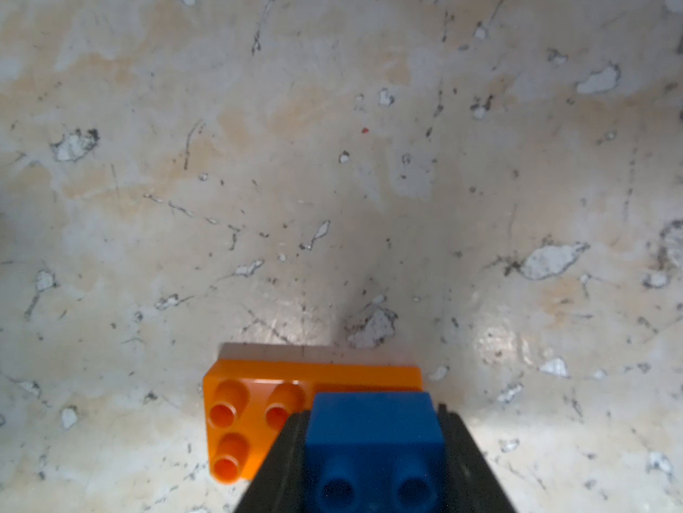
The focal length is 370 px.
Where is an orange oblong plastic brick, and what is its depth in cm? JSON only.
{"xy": [255, 392], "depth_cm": 9.8}
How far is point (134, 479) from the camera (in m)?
0.123
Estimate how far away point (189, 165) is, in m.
0.103
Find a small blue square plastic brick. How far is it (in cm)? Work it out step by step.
Location: (373, 442)
Edges: (304, 475), (444, 475)
Span in the image = 444 - 304 = 140 px
Real span: about 2.9 cm
Depth = focal length * real span / span in the image = 370 * 2.9 / 140 = 7.7 cm
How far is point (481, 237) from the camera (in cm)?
10.3
